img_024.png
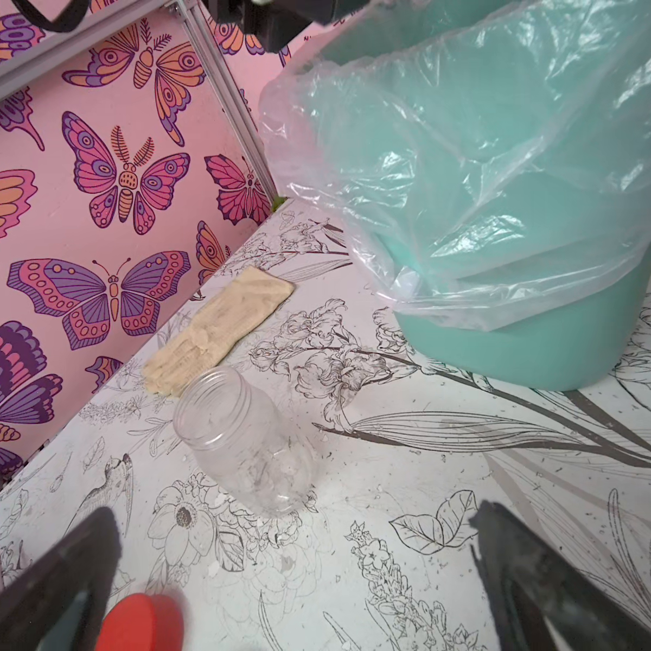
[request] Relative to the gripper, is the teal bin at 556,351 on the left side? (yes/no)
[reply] no
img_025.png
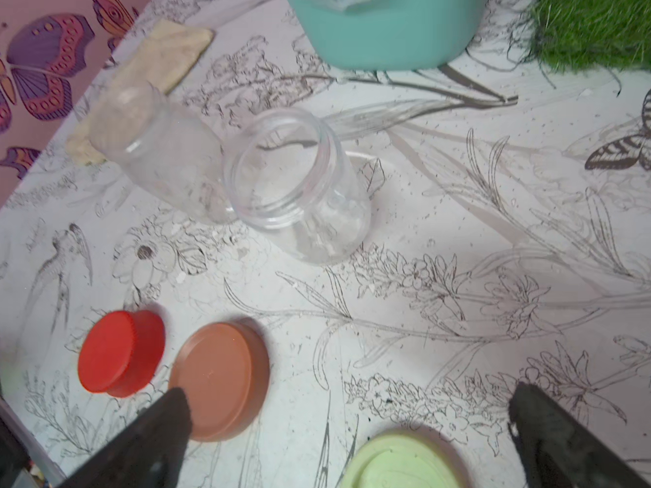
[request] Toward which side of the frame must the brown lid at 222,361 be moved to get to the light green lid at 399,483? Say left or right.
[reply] right
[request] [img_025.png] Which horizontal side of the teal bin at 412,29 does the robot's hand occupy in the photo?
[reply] left
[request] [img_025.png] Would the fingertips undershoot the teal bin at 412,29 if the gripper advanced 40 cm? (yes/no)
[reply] no
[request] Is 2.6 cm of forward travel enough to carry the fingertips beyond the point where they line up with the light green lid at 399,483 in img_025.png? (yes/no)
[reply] no
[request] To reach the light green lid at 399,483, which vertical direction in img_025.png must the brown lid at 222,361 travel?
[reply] down
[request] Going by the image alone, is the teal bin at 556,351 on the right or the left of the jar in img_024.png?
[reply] right
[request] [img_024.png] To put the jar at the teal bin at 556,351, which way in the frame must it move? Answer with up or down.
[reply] up
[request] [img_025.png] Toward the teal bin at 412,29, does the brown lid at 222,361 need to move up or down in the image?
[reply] up
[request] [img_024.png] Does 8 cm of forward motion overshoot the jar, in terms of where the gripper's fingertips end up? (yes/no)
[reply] no
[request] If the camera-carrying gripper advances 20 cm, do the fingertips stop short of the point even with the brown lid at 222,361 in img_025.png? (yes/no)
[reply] no
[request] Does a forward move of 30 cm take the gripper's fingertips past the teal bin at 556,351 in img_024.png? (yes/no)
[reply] yes
